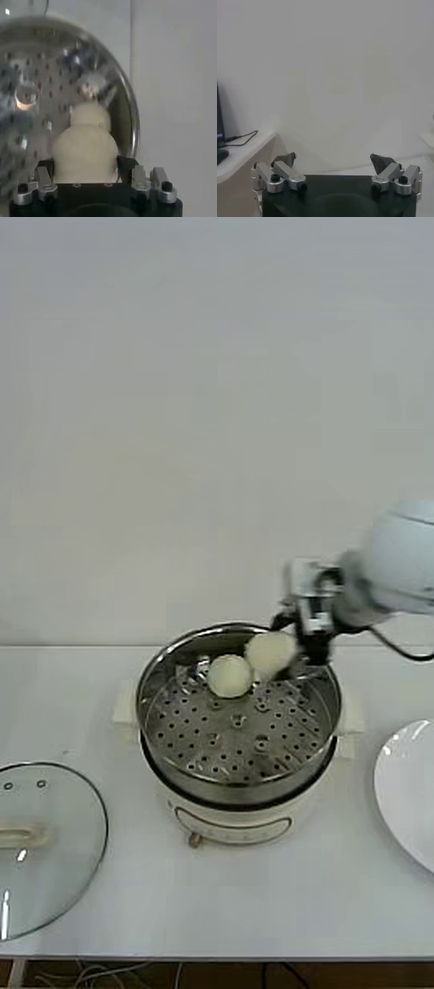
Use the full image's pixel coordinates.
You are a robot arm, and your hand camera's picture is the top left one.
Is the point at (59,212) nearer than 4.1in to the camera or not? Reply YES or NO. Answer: NO
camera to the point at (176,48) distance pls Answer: I'd say 23.1in.
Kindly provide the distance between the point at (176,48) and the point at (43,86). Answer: approx 14.7in
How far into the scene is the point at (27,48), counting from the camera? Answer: It's 14.2in away.
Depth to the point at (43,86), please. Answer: Roughly 14.5in from the viewpoint.
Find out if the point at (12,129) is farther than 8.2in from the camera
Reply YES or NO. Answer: YES
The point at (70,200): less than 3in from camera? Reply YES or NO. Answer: NO
